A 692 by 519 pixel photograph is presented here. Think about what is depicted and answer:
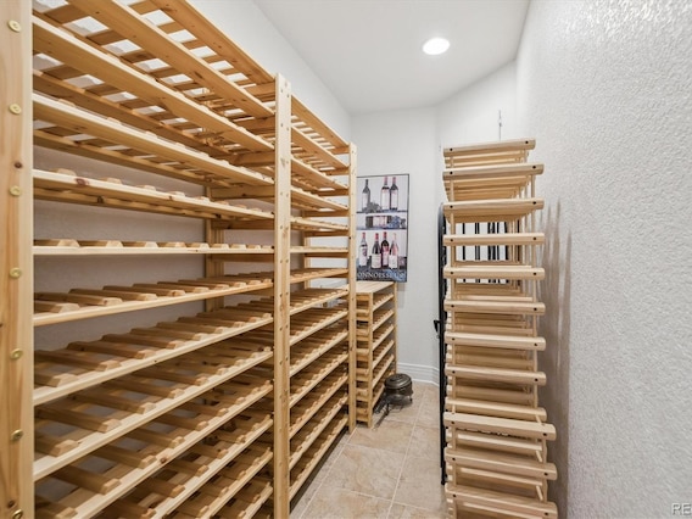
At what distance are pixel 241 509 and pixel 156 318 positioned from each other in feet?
2.96

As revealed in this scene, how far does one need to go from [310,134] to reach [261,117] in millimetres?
1081

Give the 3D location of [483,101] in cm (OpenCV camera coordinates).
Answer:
(127, -146, 302)

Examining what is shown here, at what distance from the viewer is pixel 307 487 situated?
2006mm

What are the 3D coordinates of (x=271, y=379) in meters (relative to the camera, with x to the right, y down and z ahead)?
(-0.35, 0.57, 1.59)

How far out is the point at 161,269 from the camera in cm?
152

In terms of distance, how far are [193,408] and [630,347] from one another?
4.80 feet

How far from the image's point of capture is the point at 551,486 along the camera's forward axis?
1.49m

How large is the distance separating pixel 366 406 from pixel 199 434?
186 centimetres

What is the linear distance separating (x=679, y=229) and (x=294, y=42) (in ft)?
8.94

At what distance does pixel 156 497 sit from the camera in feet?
3.67

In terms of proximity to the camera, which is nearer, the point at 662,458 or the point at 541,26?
the point at 662,458

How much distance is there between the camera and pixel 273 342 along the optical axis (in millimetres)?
1629

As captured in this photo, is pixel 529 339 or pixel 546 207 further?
pixel 546 207

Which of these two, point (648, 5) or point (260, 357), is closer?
point (648, 5)

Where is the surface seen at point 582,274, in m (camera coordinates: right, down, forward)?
(0.85, 0.05, 1.15)

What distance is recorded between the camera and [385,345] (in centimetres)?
325

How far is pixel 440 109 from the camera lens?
3463 millimetres

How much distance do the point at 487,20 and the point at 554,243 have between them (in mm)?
1718

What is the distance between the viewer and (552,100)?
152 centimetres

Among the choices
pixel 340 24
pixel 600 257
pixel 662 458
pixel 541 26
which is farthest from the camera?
pixel 340 24

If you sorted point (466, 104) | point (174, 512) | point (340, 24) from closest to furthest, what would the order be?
point (174, 512), point (340, 24), point (466, 104)

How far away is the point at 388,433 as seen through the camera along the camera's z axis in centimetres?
259
